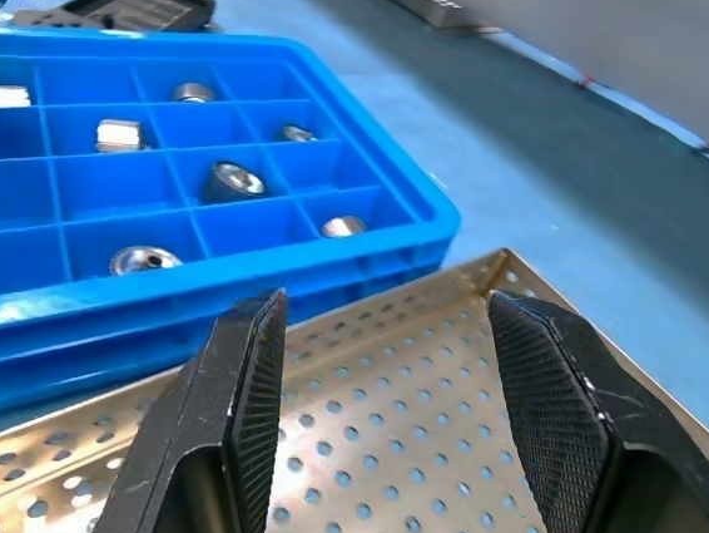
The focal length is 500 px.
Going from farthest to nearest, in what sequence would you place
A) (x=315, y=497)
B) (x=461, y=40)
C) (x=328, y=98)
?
(x=461, y=40)
(x=328, y=98)
(x=315, y=497)

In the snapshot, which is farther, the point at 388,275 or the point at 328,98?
the point at 328,98

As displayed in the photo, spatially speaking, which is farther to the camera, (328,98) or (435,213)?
(328,98)

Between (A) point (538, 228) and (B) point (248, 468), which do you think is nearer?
(B) point (248, 468)

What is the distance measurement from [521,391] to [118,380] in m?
0.168

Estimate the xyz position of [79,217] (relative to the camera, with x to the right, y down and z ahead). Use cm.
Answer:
(-14.3, -2.5, 24.5)

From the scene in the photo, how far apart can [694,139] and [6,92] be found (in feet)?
2.141

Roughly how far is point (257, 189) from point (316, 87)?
11.3 centimetres

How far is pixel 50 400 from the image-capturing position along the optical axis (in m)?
0.186

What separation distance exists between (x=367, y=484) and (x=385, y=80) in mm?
407

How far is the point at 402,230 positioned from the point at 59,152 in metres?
0.196

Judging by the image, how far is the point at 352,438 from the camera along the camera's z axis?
0.695ft

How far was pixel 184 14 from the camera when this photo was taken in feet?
1.407

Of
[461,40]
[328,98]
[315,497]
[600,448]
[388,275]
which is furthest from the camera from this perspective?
[461,40]

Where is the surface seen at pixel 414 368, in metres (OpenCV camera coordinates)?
(0.029, 0.050, 0.244)

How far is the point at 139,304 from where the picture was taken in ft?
0.573

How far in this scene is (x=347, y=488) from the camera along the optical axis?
0.195 metres

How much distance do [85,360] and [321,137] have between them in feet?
0.694

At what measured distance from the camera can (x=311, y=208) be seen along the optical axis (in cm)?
26.5

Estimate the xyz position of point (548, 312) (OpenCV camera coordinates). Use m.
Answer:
(0.033, 0.008, 0.085)

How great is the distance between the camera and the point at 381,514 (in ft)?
0.630

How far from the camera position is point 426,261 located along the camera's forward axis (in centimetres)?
25.0

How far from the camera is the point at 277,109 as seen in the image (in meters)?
0.327
